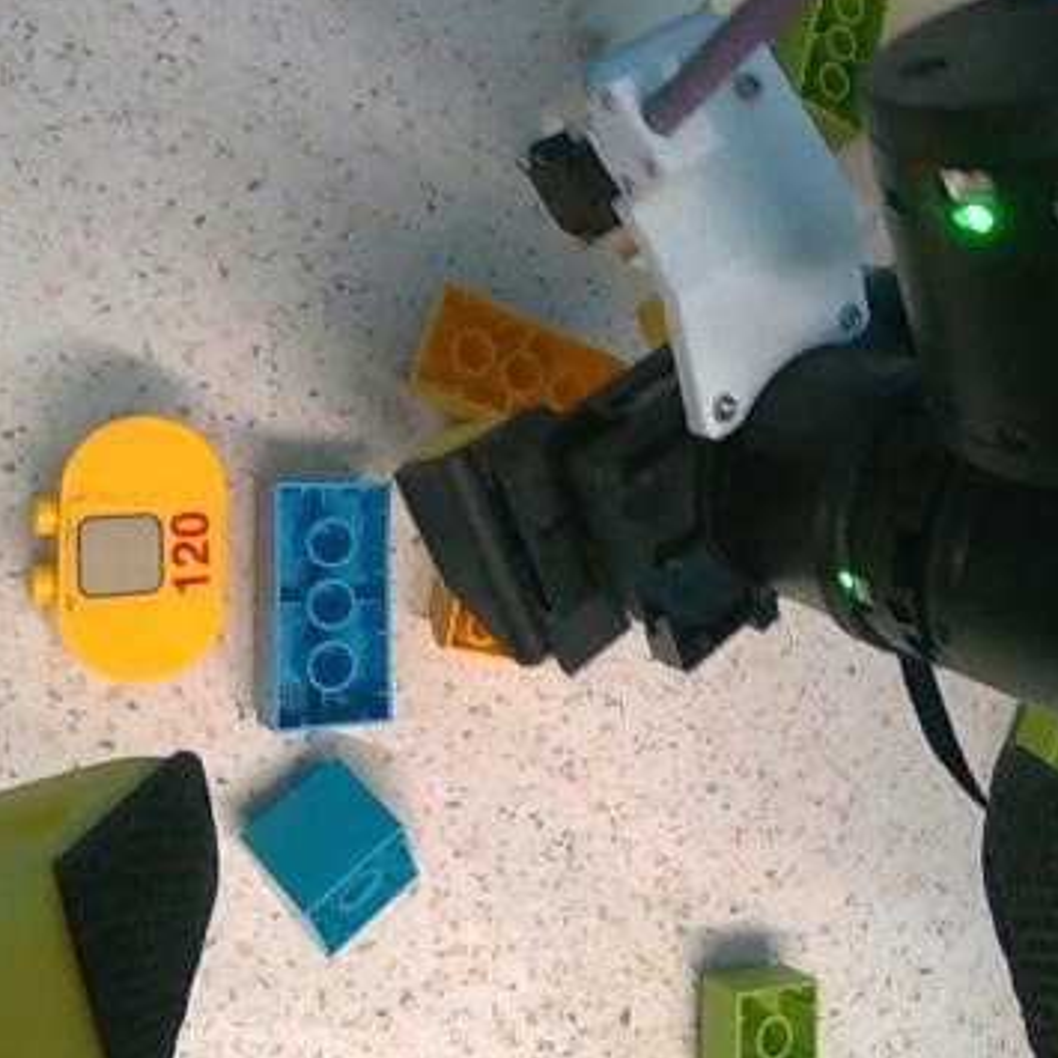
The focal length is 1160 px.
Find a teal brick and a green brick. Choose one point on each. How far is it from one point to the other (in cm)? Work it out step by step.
Teal brick: at (335, 853), depth: about 29.1 cm
Green brick: at (758, 1026), depth: about 34.9 cm
Difference in the image plane: about 13.8 cm
Depth difference = 34.9 - 29.1 = 5.8 cm
Straight-line distance = sqrt(difference in the image plane^2 + depth difference^2) = sqrt(13.8^2 + 5.8^2) = 15.0 cm
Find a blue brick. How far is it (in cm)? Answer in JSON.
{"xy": [329, 603], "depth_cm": 30.8}
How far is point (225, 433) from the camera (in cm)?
31.8
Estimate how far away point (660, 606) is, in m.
0.248
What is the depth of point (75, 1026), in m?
0.072
